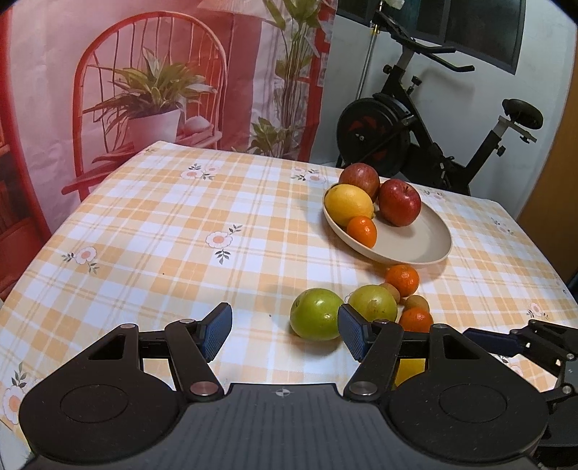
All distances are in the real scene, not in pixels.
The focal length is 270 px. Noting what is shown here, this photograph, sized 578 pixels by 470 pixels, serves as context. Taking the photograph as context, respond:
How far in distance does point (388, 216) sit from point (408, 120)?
1056 mm

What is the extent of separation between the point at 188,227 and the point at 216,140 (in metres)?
0.493

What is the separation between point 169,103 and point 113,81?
15.8cm

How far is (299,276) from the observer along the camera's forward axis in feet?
0.924

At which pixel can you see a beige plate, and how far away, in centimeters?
(429, 245), 34.5 centimeters

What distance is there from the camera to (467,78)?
3.201 feet

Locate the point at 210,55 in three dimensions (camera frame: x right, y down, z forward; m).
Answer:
(-0.181, -0.469, 0.530)

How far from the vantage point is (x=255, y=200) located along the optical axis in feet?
1.260

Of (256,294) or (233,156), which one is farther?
(233,156)

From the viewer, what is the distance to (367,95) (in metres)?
1.498

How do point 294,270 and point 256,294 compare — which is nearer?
point 256,294

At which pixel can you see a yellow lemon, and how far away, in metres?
(348, 203), 0.319 metres

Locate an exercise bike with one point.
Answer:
(414, 126)

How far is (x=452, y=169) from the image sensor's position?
92.5 cm

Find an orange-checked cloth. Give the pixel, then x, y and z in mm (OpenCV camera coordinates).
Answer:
(163, 235), at (-144, -12, 303)

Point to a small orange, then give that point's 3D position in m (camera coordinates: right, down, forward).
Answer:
(361, 231), at (0.089, -0.016, 0.300)

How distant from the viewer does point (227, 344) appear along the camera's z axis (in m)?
0.212

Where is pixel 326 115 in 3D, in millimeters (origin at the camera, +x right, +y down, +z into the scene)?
(257, -784, 1481)

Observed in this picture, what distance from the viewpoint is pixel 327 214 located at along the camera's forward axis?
329 millimetres

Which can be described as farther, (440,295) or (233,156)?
(233,156)

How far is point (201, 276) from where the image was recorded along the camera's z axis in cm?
26.5

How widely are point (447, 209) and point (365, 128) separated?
3.459 feet
